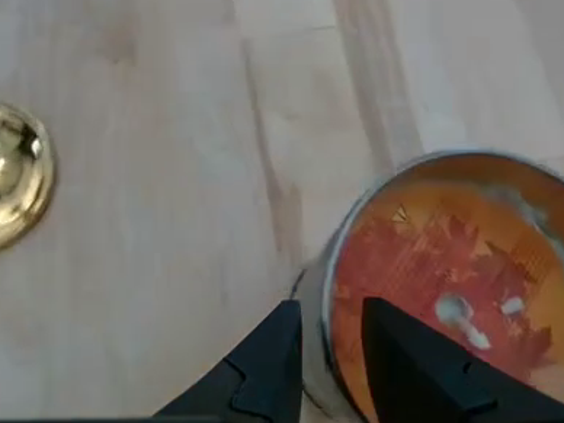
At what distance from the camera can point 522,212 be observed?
12.6 cm

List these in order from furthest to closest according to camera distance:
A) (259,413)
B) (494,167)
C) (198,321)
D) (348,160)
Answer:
1. (348,160)
2. (198,321)
3. (494,167)
4. (259,413)

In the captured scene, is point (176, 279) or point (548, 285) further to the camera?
point (176, 279)

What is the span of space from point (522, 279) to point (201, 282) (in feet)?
0.37

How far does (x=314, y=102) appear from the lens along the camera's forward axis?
20.9 cm

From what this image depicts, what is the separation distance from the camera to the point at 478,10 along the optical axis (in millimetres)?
231

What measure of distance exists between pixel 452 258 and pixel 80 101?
0.16m

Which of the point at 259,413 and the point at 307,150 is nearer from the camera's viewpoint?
the point at 259,413

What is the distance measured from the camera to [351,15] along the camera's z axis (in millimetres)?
225

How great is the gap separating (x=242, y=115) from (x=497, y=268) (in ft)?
0.41

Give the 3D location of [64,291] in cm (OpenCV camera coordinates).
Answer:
(-8.2, 3.0, 17.7)

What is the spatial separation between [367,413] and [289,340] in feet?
0.12

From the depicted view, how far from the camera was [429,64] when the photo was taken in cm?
21.9

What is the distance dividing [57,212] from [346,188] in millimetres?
117

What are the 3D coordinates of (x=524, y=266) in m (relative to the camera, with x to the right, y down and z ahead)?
(0.064, 0.015, 0.123)

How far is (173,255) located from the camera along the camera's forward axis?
0.18 metres

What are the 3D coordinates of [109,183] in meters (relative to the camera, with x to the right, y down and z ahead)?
(-0.070, -0.011, 0.191)

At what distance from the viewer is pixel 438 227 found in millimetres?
124

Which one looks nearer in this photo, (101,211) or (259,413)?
(259,413)

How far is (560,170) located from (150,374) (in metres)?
0.19

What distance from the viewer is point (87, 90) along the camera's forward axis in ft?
0.67

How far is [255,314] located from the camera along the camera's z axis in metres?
0.18

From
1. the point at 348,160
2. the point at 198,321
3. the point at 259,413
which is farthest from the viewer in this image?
the point at 348,160
